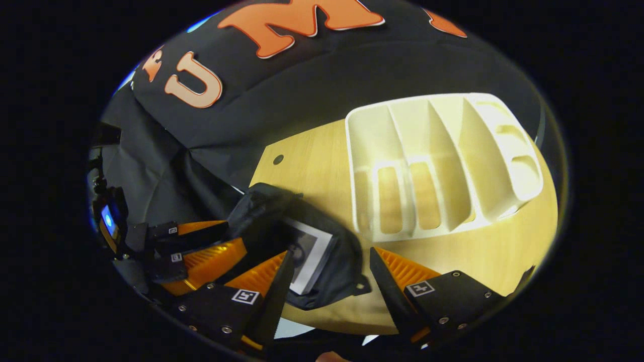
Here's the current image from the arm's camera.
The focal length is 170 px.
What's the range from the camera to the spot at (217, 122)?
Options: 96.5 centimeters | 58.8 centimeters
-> 58.8 centimeters
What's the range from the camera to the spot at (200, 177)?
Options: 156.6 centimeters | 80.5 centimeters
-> 80.5 centimeters
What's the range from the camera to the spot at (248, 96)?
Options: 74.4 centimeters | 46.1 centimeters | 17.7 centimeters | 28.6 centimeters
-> 46.1 centimeters
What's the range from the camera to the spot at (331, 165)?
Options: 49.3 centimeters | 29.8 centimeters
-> 49.3 centimeters
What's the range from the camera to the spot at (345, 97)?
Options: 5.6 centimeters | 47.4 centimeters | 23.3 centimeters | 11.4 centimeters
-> 47.4 centimeters
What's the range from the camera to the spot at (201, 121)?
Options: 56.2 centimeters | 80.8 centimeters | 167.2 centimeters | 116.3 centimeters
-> 56.2 centimeters
